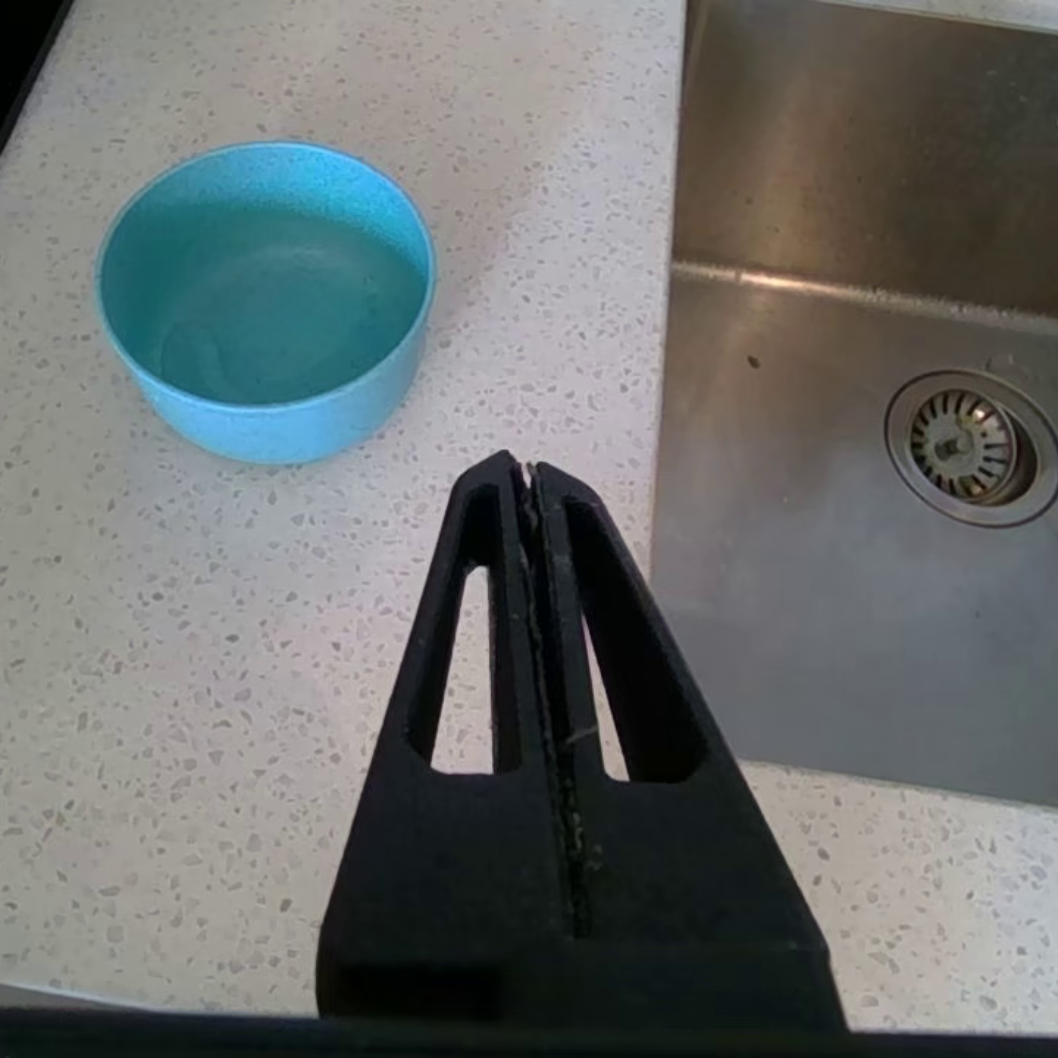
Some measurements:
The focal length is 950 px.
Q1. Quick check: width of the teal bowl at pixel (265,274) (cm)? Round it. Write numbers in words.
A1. twelve centimetres

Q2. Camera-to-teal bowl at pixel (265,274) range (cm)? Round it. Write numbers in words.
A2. thirty-eight centimetres

